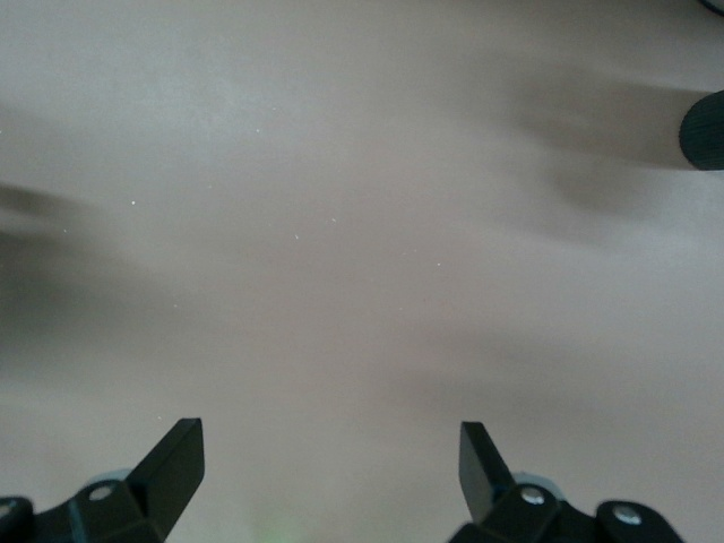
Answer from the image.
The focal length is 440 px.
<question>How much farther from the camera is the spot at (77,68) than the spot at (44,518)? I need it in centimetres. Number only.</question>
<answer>44.5</answer>
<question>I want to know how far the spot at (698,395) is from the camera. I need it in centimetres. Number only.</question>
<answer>61.3</answer>
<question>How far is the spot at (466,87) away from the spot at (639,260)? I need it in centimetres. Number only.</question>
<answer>32.5</answer>
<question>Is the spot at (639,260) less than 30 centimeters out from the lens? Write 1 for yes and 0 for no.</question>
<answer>0</answer>
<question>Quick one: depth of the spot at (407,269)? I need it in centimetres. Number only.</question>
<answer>58.7</answer>
